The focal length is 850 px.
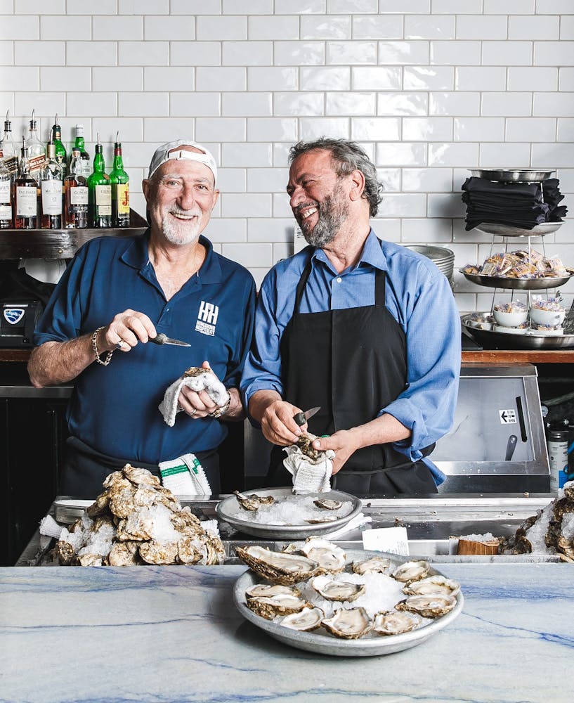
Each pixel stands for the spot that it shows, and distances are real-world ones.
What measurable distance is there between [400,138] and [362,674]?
12.3ft

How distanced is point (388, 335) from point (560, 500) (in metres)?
1.07

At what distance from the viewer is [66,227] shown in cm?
436

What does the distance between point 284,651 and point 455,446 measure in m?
2.57

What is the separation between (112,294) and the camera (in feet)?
9.05

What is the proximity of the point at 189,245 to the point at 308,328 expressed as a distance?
0.48 metres

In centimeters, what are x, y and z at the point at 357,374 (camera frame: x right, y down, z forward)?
(23, 7, 270)

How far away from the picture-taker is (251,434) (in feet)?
12.2

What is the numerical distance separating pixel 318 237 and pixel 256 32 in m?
2.16

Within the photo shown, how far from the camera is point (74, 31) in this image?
4473 millimetres

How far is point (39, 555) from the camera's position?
1739mm

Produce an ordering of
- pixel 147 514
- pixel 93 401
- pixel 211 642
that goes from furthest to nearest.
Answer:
pixel 93 401
pixel 147 514
pixel 211 642

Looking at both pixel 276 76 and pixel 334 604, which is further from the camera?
pixel 276 76

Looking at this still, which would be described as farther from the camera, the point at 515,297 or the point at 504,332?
the point at 515,297

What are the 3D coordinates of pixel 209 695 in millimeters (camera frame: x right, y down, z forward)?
(-104, 461, 1135)

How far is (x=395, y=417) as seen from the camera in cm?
251

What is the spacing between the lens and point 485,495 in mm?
2117

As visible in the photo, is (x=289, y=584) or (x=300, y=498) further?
(x=300, y=498)

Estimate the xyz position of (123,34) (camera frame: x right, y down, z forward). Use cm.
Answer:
(-86, -167, 446)

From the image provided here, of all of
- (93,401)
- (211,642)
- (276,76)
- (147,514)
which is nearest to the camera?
(211,642)

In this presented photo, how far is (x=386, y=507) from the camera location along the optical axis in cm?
201

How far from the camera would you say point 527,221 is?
13.1ft

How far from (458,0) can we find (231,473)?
271 cm
